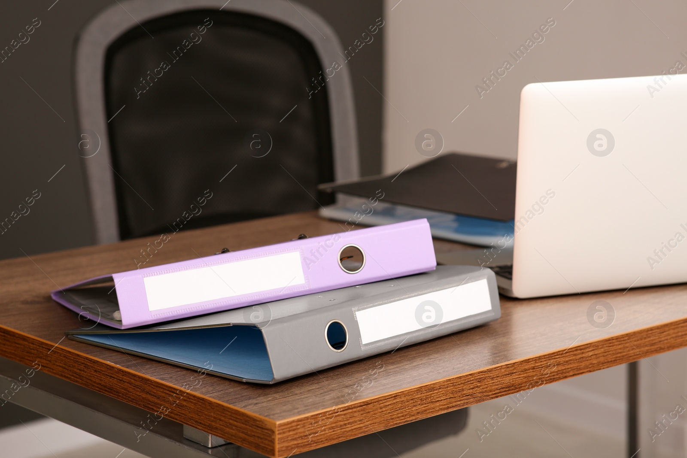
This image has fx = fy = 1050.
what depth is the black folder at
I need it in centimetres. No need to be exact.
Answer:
148 cm
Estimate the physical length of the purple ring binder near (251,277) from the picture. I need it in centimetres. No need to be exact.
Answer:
36 cm
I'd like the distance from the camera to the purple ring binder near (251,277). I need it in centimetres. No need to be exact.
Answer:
97 cm
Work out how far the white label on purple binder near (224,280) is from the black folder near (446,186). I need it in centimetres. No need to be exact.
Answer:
59 cm
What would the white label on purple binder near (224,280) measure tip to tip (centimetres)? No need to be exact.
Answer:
15 cm
